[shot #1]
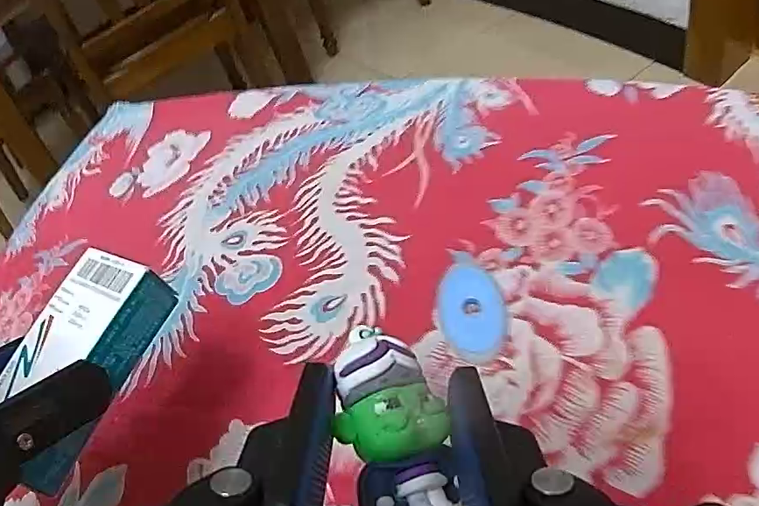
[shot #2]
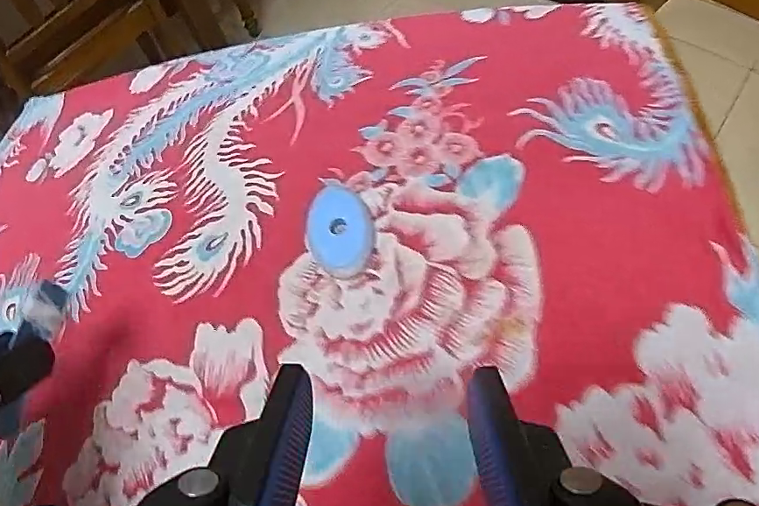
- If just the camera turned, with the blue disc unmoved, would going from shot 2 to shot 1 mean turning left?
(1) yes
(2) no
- 1
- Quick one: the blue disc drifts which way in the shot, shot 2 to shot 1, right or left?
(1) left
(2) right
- 2
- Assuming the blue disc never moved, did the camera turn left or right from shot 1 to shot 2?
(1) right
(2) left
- 1
